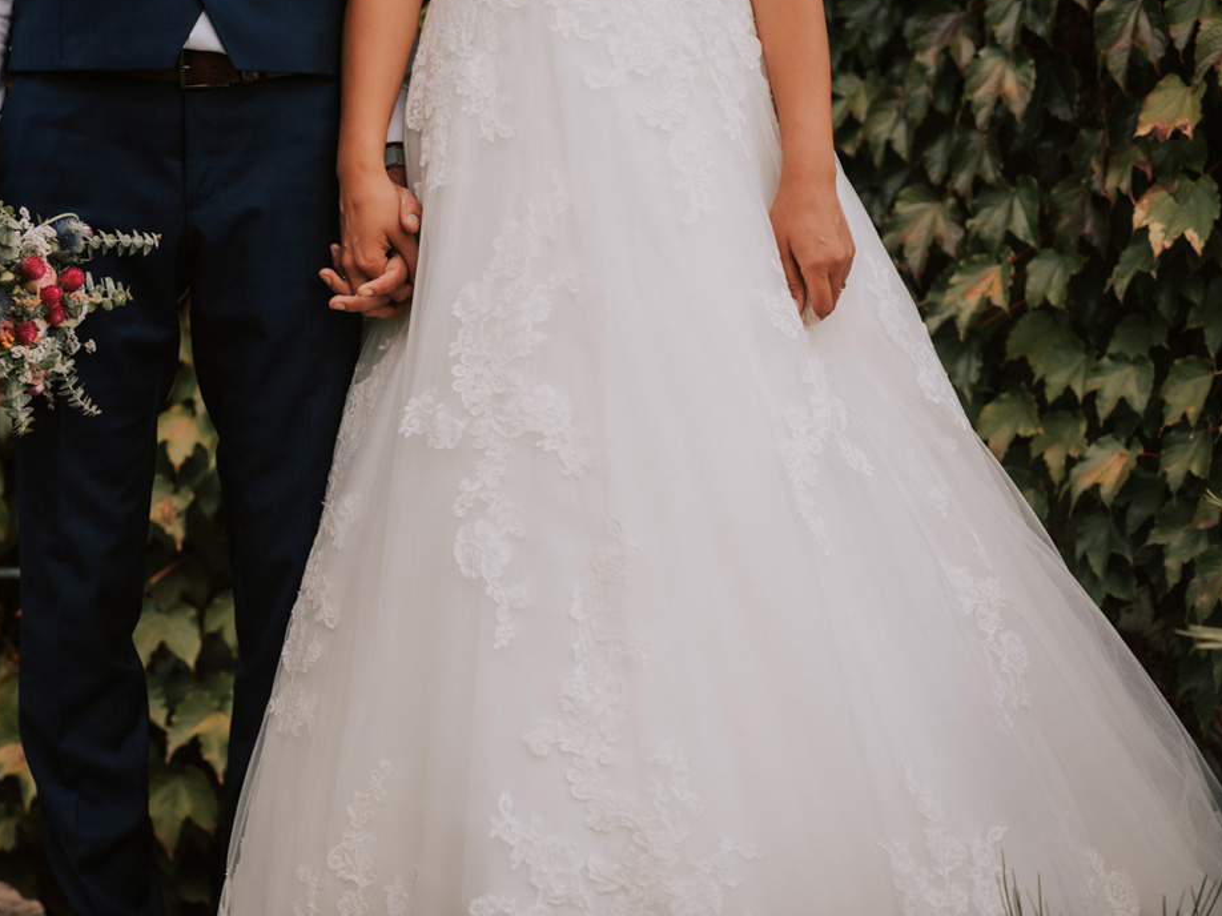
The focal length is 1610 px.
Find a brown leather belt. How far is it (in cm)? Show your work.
Pixel: (201, 71)
Endpoints: (116, 71), (293, 72)
Apparent size = √((293 − 116)² + (72 − 71)²) = 177 px
True size ≈ 18.8 cm
Distance from the camera = focal length × true size ÷ apparent size = 1610 × 18.8 ÷ 177 = 171.0 cm
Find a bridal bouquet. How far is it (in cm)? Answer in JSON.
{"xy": [4, 306], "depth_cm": 163.4}
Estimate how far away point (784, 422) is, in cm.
155.0
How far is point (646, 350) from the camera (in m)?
1.556
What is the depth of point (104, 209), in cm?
173.3
